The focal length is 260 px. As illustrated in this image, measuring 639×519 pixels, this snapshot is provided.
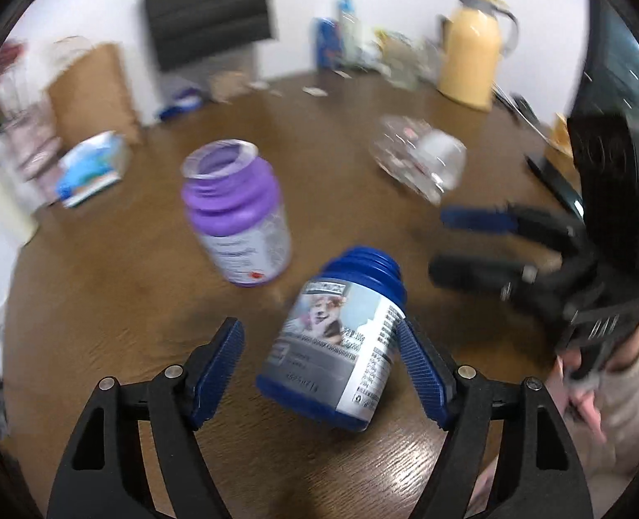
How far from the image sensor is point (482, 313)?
0.177 meters

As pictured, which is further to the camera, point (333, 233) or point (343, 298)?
point (333, 233)

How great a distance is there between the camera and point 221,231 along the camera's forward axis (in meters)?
0.141

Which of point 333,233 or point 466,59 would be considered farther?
point 466,59

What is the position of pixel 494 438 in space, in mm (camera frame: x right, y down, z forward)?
(127, 132, 117)

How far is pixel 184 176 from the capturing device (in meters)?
0.300

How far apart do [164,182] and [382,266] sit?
319 millimetres

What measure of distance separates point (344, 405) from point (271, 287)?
12.3 centimetres

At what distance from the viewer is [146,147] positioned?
0.384m

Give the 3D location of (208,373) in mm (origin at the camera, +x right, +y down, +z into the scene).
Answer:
(-38, 39, 75)

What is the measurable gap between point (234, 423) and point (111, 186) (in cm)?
41.8

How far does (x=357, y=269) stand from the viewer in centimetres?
13.5

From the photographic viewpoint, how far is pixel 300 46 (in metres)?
0.532

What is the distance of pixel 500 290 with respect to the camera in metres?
0.094

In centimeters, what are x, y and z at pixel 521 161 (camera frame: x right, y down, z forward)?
(35.4, -16.9, 31.6)

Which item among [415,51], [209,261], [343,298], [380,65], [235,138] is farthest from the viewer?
[380,65]

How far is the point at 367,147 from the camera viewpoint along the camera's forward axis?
31.6 centimetres

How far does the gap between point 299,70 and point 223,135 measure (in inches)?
16.84

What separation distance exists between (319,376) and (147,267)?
0.213 metres

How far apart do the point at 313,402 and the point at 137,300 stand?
197 millimetres

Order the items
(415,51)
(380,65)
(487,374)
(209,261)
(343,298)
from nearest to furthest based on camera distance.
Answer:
(343,298), (487,374), (209,261), (415,51), (380,65)

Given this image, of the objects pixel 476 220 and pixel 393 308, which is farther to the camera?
pixel 476 220

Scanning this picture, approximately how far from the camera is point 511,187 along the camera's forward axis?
271 millimetres
